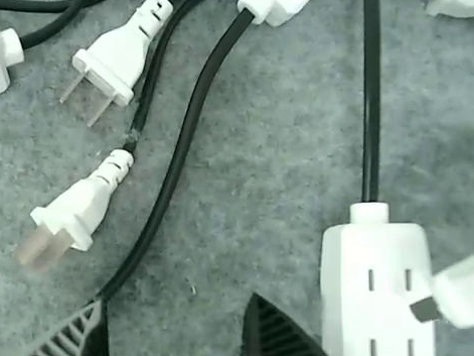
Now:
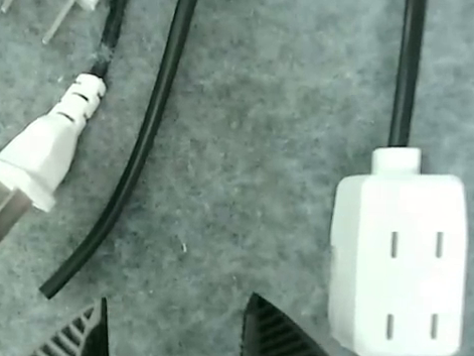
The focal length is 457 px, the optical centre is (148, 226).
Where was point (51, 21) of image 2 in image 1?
[94, 112]
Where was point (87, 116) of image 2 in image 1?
[118, 180]
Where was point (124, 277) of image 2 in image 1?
[142, 314]
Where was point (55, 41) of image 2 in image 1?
[96, 127]
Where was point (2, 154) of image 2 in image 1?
[50, 206]
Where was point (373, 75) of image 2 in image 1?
[341, 159]
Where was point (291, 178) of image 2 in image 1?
[280, 235]
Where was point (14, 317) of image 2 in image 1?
hidden
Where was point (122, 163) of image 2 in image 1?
[143, 219]
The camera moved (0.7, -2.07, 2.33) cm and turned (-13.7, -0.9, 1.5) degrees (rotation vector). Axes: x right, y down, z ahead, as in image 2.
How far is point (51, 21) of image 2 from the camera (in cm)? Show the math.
Match in image 1: (94, 112)
Lens distortion: small
With the camera's turn undone = (94, 112) rotated by (13.7, 0.9, -1.5) degrees = (92, -12)
Disparity in x = 92 - 51 = 41 px
Pixels from centre = 92 - 148 = -56 px
Depth = (focal length × move right - pixels from centre × move ahead) / disparity = (457 × 0.7 - (-56) × 2.33) / 41 = (319.9 - (-130.48)) / 41 = 450.38 / 41 = 11.0 cm
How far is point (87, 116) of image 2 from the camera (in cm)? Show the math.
Match in image 1: (118, 180)
Lens distortion: small
With the camera's turn undone = (118, 180) rotated by (13.7, 0.9, -1.5) degrees = (121, 66)
Disparity in y = 66 - 116 = -50 px
Pixels from centre = 66 - 226 = -160 px
Depth = (focal length × move down - pixels from centre × move ahead) / disparity = (457 × (-2.07) - (-160) × 2.33) / (-50) = (-945.99 - (-372.8)) / (-50) = -573.19 / (-50) = 11.5 cm
